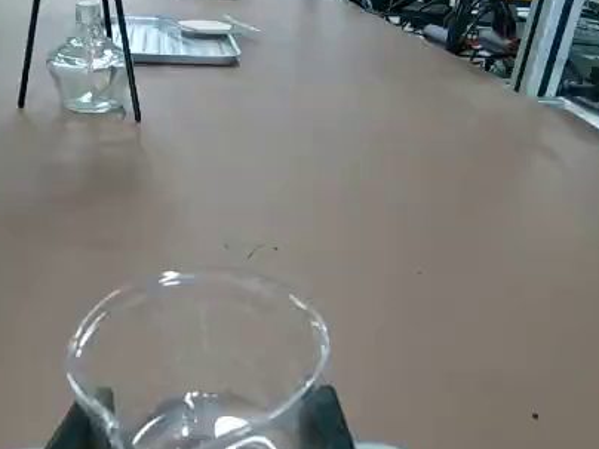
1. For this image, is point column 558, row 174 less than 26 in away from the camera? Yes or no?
yes
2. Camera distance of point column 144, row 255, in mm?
Point column 144, row 255 sits about 312 mm away.
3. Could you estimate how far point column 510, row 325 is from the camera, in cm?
I'd say 29.8 cm.
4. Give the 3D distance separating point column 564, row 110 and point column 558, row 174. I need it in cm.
I get 22.9 cm.
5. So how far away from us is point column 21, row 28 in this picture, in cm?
It's roughly 81.3 cm from the lens.
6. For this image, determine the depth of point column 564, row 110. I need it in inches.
Close to 27.0 in.
